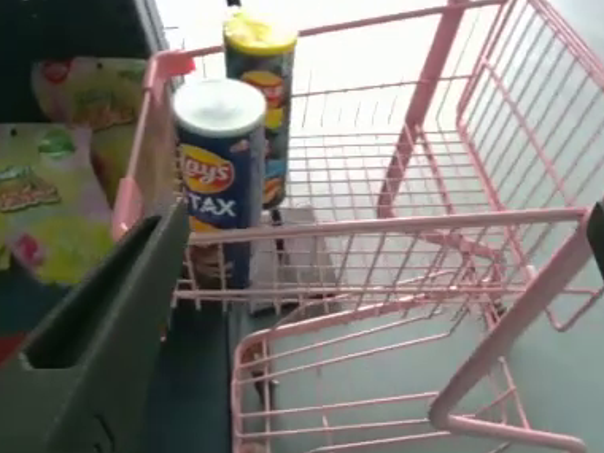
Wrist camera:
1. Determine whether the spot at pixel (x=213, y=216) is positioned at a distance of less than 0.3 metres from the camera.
nope
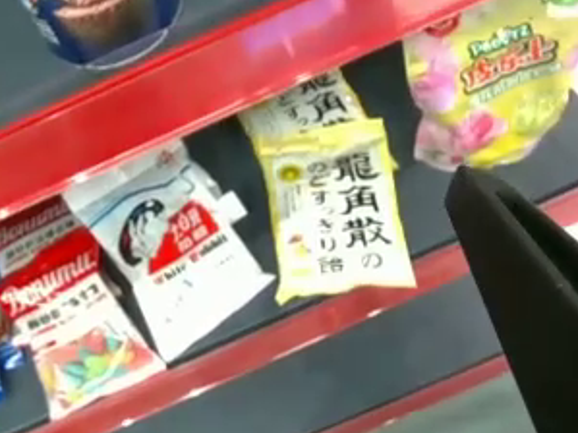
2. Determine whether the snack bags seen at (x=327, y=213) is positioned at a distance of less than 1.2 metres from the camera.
yep
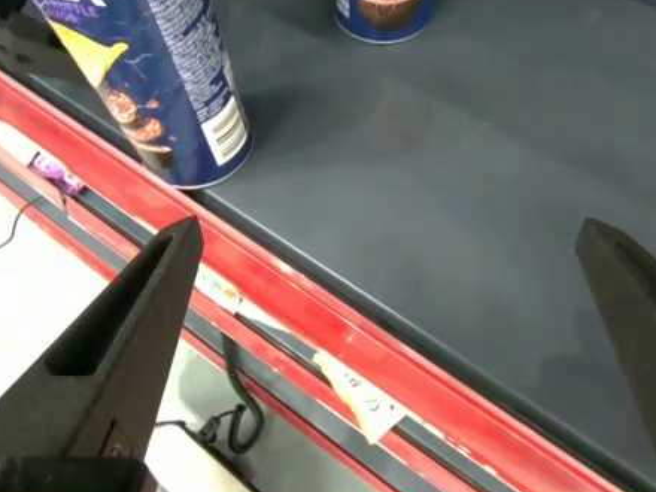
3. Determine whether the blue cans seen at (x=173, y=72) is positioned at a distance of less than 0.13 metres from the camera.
nope
